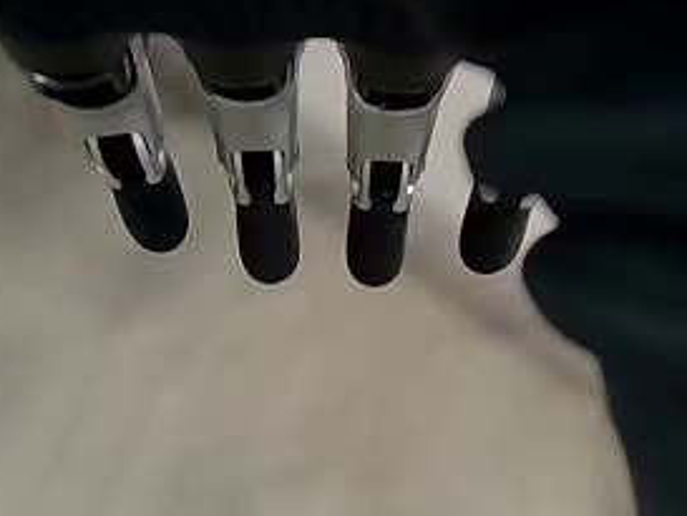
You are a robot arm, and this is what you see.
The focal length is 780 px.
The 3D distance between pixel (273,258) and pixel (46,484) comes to 508 millimetres.
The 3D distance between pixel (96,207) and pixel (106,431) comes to 229 millimetres.
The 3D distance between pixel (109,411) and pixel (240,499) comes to 137 millimetres.
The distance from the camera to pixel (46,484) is 602 millimetres.
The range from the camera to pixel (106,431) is 651 millimetres.
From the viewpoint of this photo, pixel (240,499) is 682 millimetres away.
